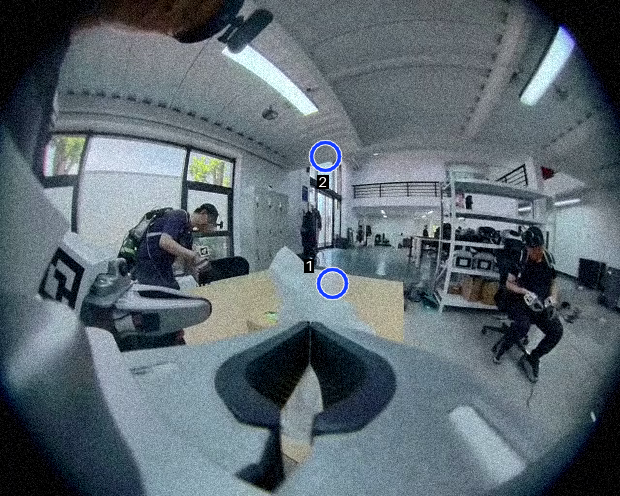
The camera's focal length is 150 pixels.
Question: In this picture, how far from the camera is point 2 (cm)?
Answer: 260 cm

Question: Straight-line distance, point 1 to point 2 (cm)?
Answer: 265 cm

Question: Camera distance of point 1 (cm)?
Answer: 93 cm

